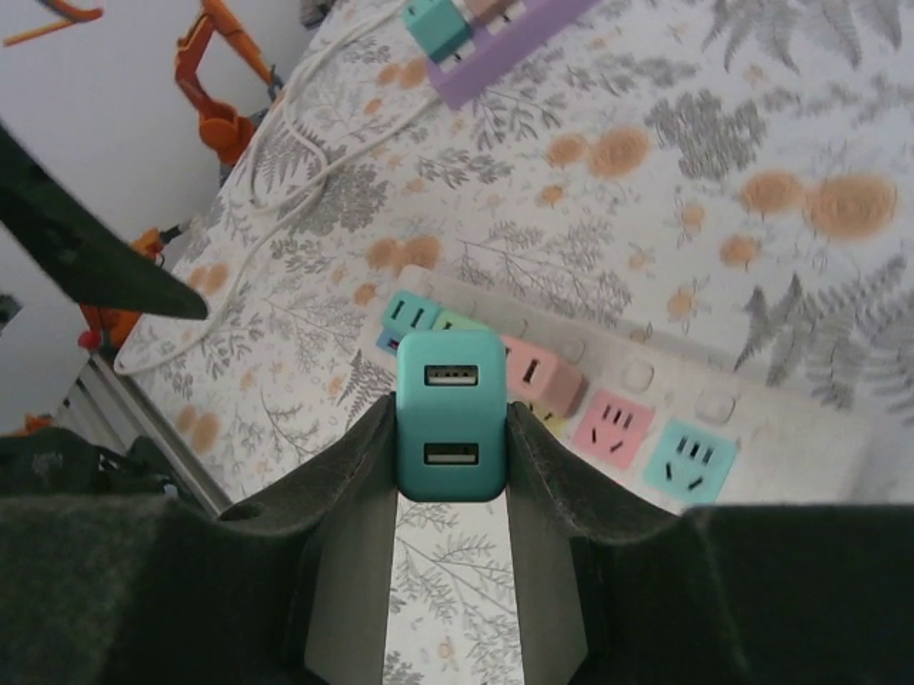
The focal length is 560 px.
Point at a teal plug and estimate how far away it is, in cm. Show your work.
Pixel: (450, 414)
Edge pixels: (452, 330), (452, 501)
Span in the image = 501 - 330 = 171 px
True span ≈ 3.9 cm
Distance = focal length * true span / span in the image = 560 * 3.9 / 171 = 12.8 cm
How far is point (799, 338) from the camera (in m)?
0.288
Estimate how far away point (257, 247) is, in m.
0.585
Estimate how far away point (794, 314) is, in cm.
29.3
